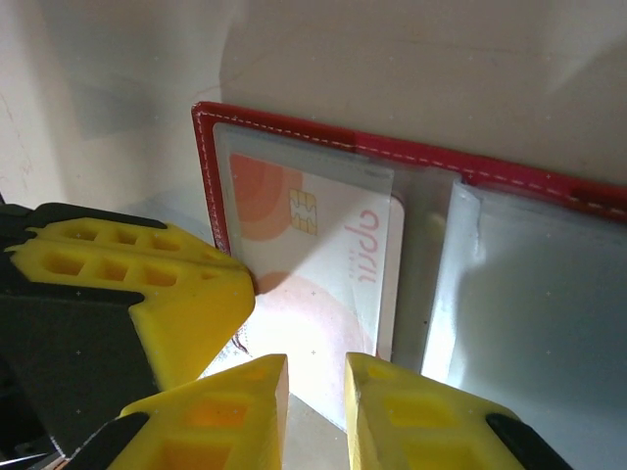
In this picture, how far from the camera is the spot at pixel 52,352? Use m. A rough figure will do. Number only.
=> 0.09
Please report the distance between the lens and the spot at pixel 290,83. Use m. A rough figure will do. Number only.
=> 0.09
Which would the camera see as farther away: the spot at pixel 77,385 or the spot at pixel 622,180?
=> spot at pixel 77,385
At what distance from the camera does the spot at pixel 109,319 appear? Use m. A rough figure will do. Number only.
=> 0.09
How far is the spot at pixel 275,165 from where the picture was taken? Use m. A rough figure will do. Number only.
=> 0.10
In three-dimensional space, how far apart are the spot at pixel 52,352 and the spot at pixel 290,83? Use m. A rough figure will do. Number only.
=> 0.09
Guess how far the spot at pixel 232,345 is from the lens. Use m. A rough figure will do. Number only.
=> 0.18
